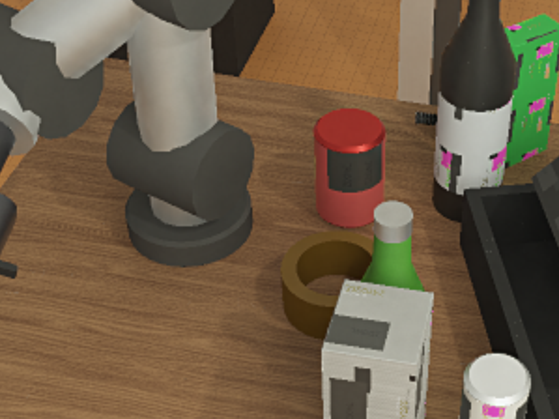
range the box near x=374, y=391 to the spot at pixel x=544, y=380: 255 mm.
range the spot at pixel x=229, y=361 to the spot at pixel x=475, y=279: 254 mm.
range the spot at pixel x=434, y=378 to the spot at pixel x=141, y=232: 332 mm.
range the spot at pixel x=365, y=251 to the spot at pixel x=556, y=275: 203 mm.
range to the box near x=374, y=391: 775 mm.
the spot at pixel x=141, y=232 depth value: 1094 mm.
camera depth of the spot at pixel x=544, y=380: 957 mm.
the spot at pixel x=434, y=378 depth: 972 mm.
